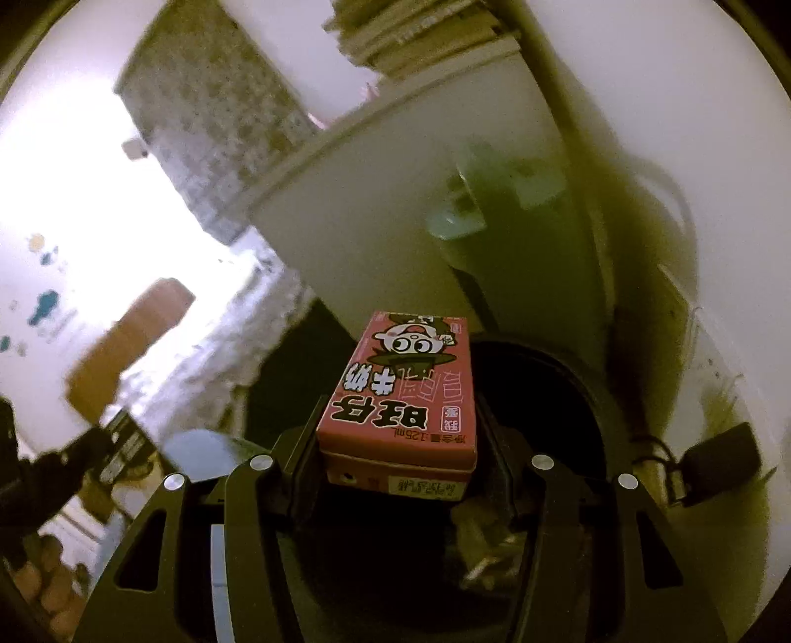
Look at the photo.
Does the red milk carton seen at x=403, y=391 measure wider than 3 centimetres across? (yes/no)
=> yes
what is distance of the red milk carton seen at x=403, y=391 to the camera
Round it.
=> ~11 centimetres
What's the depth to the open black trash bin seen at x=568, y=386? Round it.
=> ~20 centimetres
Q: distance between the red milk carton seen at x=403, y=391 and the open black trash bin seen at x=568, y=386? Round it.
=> ~16 centimetres
